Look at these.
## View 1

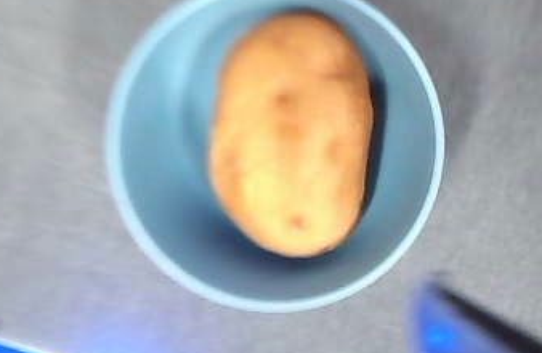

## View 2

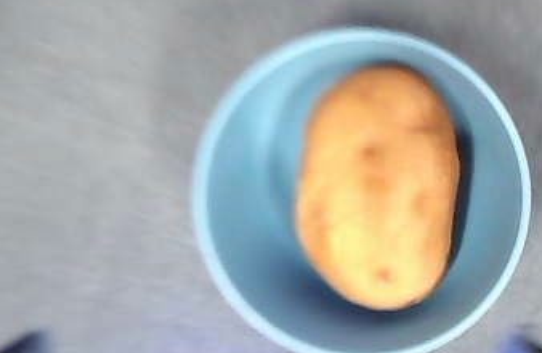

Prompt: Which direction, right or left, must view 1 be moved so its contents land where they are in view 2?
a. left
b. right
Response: b.

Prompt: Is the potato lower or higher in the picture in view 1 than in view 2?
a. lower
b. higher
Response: b.

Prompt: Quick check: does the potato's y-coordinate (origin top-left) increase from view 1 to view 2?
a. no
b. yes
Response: b.

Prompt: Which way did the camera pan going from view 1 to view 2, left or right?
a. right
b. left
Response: b.

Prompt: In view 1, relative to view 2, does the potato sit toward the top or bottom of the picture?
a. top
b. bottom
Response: a.

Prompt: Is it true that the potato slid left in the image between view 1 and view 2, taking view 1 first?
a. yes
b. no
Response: b.

